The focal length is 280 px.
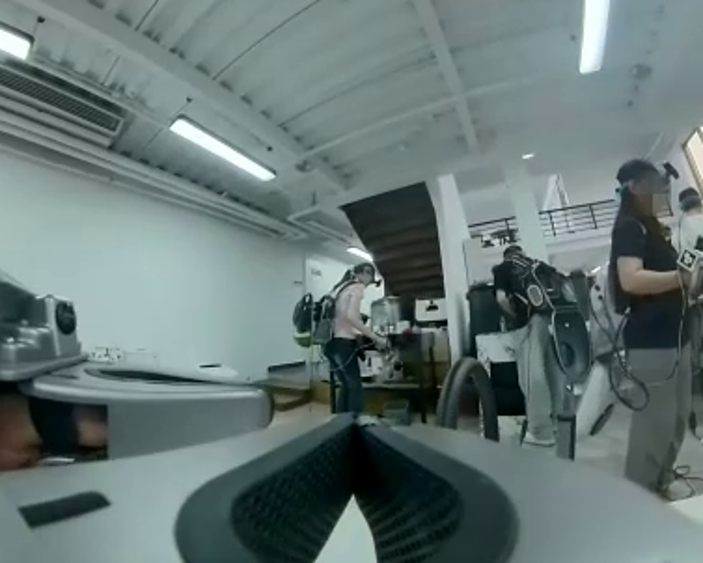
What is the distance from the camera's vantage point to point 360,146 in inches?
64.47

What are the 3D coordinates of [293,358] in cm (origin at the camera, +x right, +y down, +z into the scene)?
(-53.6, 72.0, 254.9)

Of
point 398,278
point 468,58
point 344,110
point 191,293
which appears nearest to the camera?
point 468,58

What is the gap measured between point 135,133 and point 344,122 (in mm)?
1194

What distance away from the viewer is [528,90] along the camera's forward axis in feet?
3.71

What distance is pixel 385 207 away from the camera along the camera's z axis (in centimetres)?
218.7

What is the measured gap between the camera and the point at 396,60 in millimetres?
1026

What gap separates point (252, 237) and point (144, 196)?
90.9 cm

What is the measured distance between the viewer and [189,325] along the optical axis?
175.6cm

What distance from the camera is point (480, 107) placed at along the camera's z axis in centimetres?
128.7

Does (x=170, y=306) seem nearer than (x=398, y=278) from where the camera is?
Yes

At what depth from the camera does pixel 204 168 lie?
1.69 meters

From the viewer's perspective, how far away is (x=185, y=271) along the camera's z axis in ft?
5.79

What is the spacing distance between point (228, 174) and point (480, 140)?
5.414ft

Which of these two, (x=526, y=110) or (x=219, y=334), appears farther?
(x=219, y=334)

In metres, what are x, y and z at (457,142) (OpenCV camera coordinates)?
(0.655, -0.856, 1.573)

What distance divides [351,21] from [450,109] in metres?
0.72

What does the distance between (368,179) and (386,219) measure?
492 mm

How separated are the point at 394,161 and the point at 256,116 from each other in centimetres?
91.4

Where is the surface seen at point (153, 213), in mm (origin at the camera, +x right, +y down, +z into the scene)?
(-1287, -438, 1595)

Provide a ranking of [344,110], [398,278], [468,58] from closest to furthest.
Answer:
[468,58] → [344,110] → [398,278]

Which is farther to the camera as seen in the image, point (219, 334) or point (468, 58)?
point (219, 334)

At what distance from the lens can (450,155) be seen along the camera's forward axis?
1.59 metres
